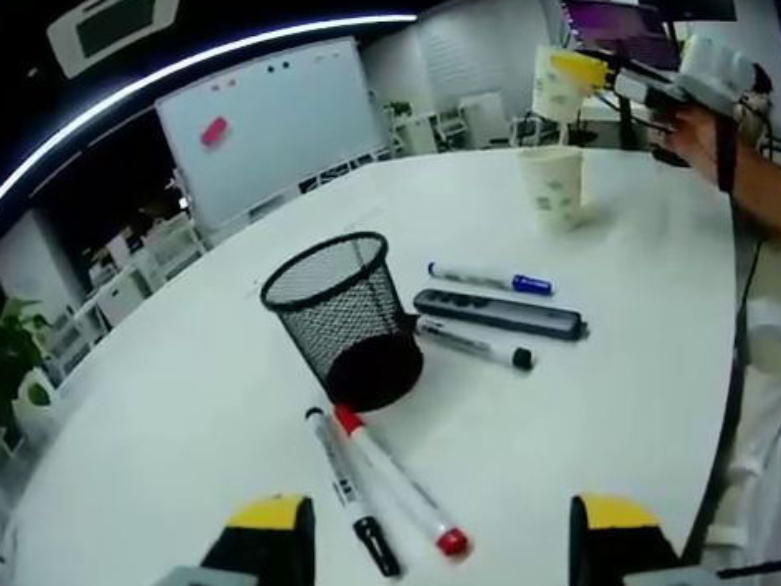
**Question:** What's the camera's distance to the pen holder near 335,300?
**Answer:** roughly 185 millimeters

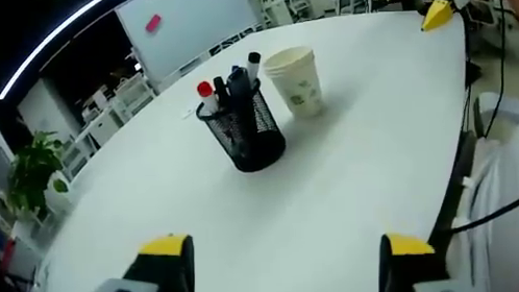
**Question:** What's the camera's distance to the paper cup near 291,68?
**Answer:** roughly 277 millimeters

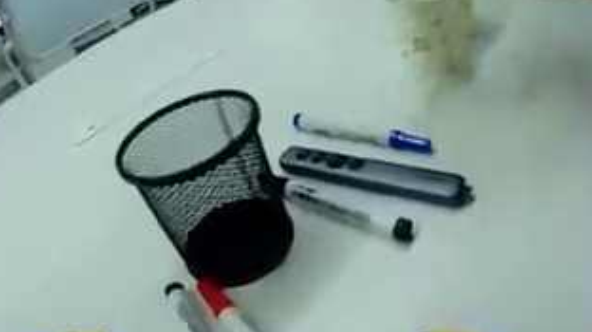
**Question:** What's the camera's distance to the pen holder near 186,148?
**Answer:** roughly 265 millimeters

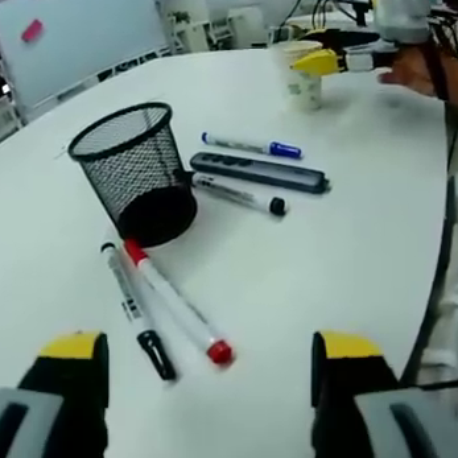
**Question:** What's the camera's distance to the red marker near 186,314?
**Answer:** roughly 164 millimeters

